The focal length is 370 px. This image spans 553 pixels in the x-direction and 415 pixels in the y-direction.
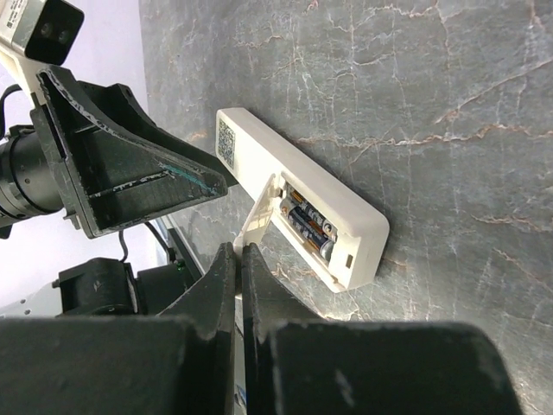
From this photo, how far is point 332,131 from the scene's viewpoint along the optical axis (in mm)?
177

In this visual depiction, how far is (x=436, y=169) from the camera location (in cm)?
13.1

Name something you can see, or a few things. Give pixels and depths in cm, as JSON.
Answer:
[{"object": "white battery cover", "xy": [257, 221], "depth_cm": 16.3}, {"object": "stone table", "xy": [484, 104], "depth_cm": 11.4}]

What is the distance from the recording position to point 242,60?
0.25 m

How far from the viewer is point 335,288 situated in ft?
0.52

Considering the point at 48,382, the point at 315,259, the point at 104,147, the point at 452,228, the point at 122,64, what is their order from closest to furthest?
the point at 48,382 < the point at 452,228 < the point at 315,259 < the point at 104,147 < the point at 122,64

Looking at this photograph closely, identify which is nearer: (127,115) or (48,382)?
(48,382)

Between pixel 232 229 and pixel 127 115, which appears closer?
pixel 127 115

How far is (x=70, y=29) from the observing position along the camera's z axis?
9.65 inches

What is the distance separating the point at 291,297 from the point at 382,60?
100 mm

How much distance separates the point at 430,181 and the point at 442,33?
47mm

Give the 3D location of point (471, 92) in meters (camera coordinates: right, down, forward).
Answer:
(0.058, -0.034, 0.116)

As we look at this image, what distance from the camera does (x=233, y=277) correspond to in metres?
0.11

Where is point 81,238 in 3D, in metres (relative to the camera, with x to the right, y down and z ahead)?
(-0.378, 0.060, 0.692)

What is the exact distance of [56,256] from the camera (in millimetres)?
682

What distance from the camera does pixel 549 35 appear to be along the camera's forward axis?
97mm

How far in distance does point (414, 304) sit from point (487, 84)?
0.272ft

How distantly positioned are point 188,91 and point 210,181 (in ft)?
0.61
